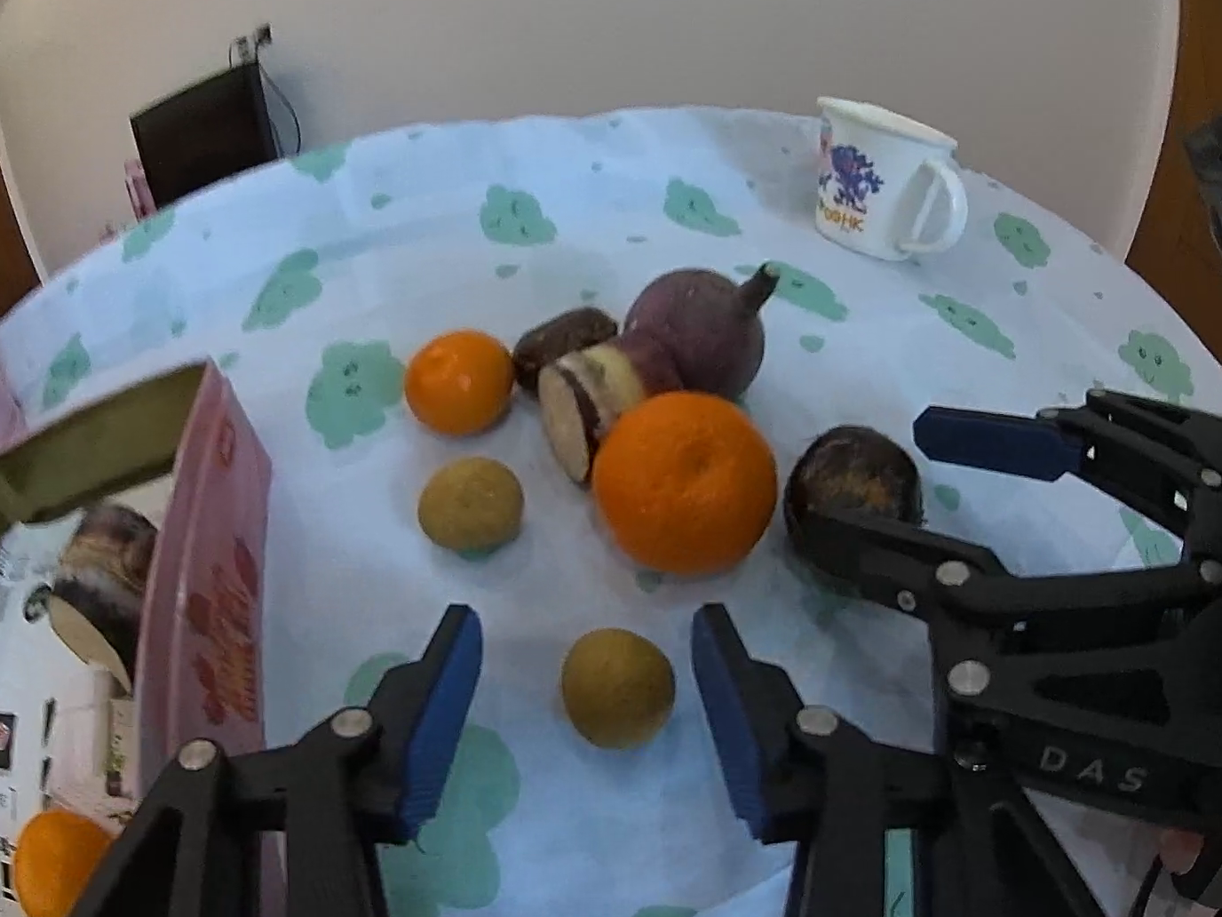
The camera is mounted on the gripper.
Q: If a curtain were drawn across the photo starting from the right edge, would the pink tin at column 202, row 567 be hidden before the centre is?
A. yes
B. no
A: B. no
Q: Relative to the pink tin at column 202, row 567, is the camera's pointing error a rightward one?
A. yes
B. no
A: A. yes
